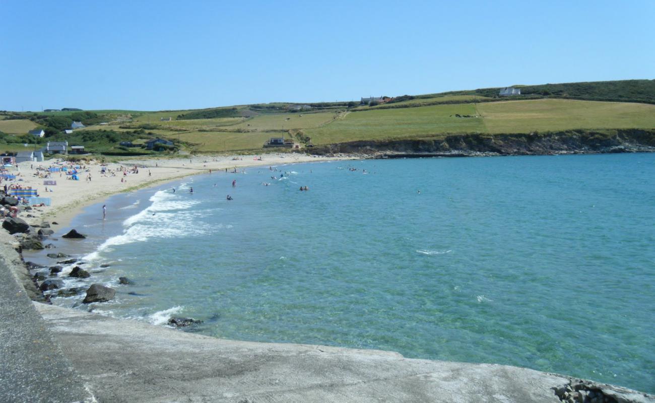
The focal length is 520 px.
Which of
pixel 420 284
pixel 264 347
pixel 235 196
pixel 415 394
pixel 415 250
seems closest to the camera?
pixel 415 394

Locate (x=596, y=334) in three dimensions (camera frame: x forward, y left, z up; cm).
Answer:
(1680, -875, -431)

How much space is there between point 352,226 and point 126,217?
17.0 meters

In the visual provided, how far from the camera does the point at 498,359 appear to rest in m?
15.0

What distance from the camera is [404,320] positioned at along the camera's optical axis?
18.2m

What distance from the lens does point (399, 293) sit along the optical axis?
21.0 meters

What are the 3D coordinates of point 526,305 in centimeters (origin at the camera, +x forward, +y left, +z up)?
(1947, -750, -390)

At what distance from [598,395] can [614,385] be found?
1951 millimetres

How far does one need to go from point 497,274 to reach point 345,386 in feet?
47.8

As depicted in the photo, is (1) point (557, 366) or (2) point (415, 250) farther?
(2) point (415, 250)

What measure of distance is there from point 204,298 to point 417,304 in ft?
27.4

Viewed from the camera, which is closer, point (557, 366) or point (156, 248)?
point (557, 366)

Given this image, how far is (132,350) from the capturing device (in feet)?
42.1

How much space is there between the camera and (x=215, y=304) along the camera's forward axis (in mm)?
19922

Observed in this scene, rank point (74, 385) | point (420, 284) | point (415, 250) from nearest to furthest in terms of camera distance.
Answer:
point (74, 385)
point (420, 284)
point (415, 250)

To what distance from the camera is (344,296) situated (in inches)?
813

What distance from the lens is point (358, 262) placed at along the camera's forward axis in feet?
85.6

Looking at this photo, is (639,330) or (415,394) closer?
(415,394)

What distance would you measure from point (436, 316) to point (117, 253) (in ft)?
58.6

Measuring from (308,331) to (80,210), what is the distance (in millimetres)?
31383

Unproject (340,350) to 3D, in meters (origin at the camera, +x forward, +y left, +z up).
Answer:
(14.02, -0.35, -4.05)

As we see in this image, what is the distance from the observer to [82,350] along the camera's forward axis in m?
12.6

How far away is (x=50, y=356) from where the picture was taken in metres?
10.2
